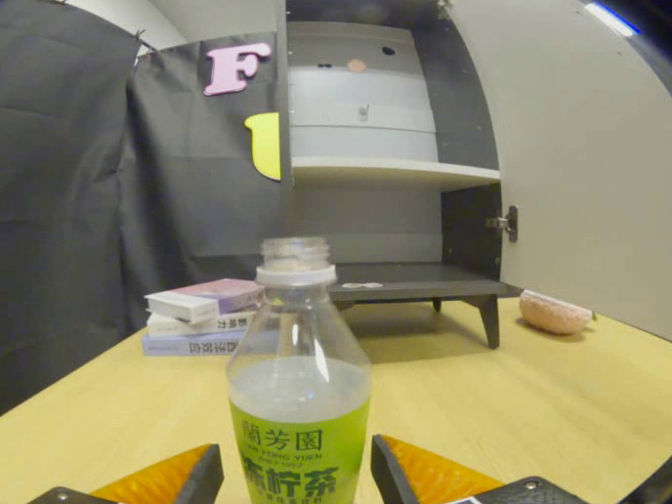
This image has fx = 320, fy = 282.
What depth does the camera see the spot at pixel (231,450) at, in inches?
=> 9.8 inches
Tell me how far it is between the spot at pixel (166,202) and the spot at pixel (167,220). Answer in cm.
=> 7.3 centimeters
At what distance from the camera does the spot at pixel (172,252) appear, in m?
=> 0.988 meters
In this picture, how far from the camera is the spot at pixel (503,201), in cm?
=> 47.5 centimeters
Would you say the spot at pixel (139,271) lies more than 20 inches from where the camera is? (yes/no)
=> yes
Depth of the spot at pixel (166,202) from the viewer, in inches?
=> 38.3 inches
